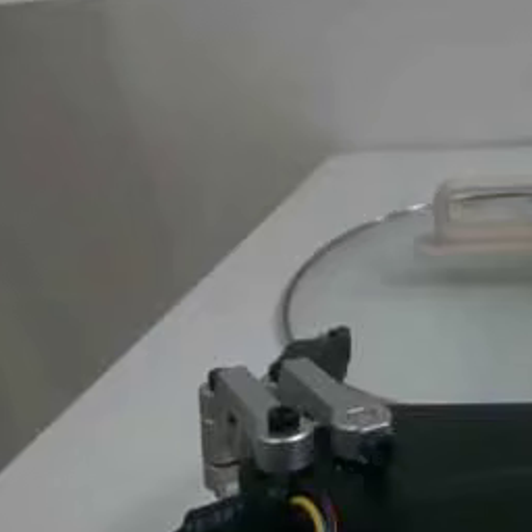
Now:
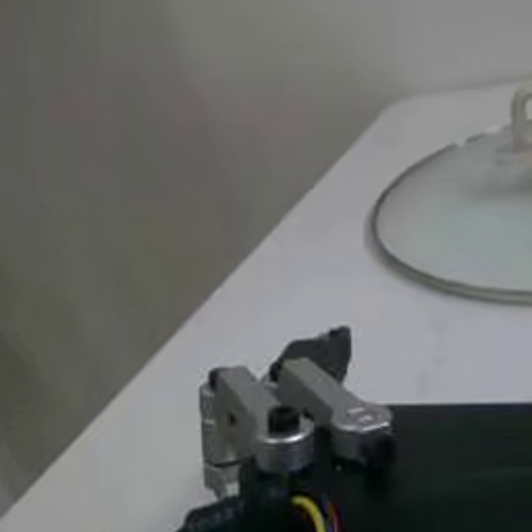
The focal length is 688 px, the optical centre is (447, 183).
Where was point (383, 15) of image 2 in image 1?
[330, 69]
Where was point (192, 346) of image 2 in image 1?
[72, 432]
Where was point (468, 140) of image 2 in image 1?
[390, 215]
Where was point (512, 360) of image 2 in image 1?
hidden
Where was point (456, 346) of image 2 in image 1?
hidden
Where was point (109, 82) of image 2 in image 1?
[41, 104]
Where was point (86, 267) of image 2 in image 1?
out of view
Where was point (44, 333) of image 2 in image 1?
out of view
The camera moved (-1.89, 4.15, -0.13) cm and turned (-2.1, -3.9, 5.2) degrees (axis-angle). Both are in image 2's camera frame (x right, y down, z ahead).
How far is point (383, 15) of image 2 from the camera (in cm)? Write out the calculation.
Same point in image 1: (330, 69)
Lens distortion: small
Without the rotation = (330, 69) rotated by (2.1, 3.9, -5.2) degrees = (366, 53)
Parallax in y = 53 - 15 = 38 px
Pixels from centre = 53 - 183 = -130 px
Depth = (focal length * move down - pixels from centre * move ahead) / parallax = (688 * 4.15 - (-130) * (-0.13)) / 38 = (2855.2 - 16.9) / 38 = 2838.3 / 38 = 74.7 cm
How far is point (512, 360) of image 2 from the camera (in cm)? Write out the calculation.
Same point in image 1: hidden, so can't triangulate
Depth by eye ~ 28.7 cm
